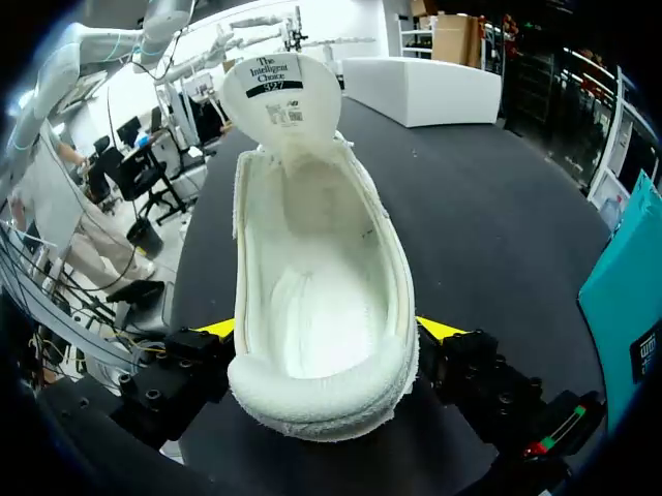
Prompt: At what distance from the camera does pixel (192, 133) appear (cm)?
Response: ~156.9 cm.

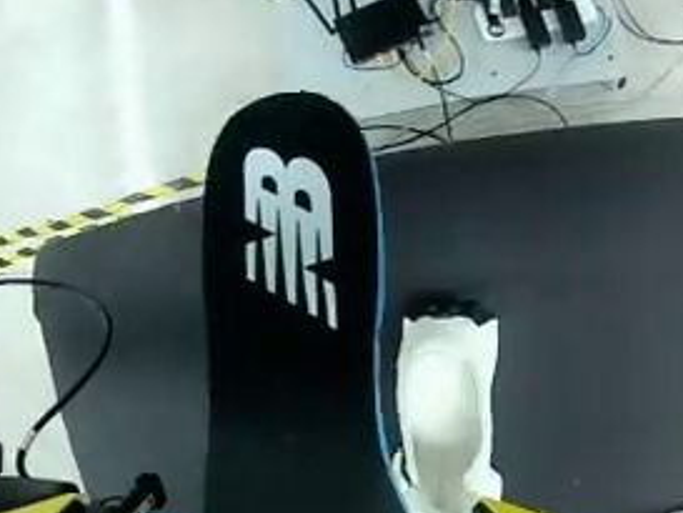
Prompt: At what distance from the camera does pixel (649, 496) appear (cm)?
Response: ~45.8 cm.

